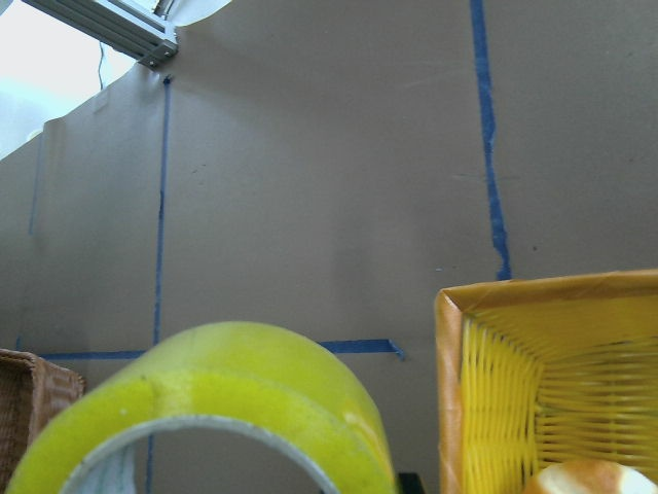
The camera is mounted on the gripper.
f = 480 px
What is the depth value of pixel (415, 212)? 14.2 inches.
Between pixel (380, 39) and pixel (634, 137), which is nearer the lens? Pixel (634, 137).
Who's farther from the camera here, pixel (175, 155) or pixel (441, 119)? Pixel (175, 155).
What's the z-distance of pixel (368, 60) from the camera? 16.3 inches.
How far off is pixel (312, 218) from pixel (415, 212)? 4.1 inches.
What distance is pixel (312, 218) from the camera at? 16.8 inches.
